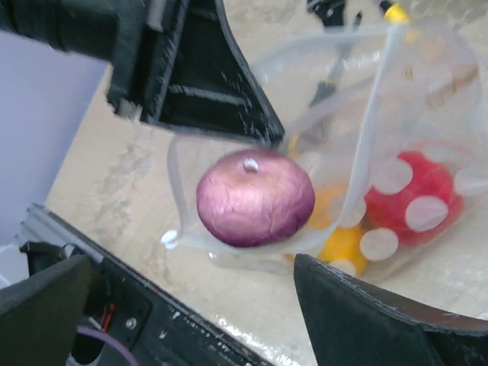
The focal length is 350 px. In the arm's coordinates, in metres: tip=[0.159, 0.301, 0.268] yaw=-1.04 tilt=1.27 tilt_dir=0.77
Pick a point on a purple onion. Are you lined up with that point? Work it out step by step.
Purple onion: pixel (253, 192)
Going straight down, the gripper lands at: (353, 307)
Gap right in the picture ~ 0.004 m
Gap up in the picture ~ 0.050 m
Picture right, in the arm's axes = (cos(yaw), sin(yaw)) = (cos(-1.04), sin(-1.04)) = (0.506, -0.862)
Picture up, in the arm's axes = (-sin(yaw), cos(yaw)) = (0.862, 0.506)
Move = gap right * picture right + gap up * picture up = 0.004 * (0.506, -0.862) + 0.050 * (0.862, 0.506) = (0.045, 0.022) m
New position = tip + move = (0.159, 0.301) + (0.045, 0.022) = (0.204, 0.323) m
Length of the move = sqrt(0.045**2 + 0.022**2) = 0.050 m
Lined up (within 0.02 m)? 0.050 >= 0.02, so no
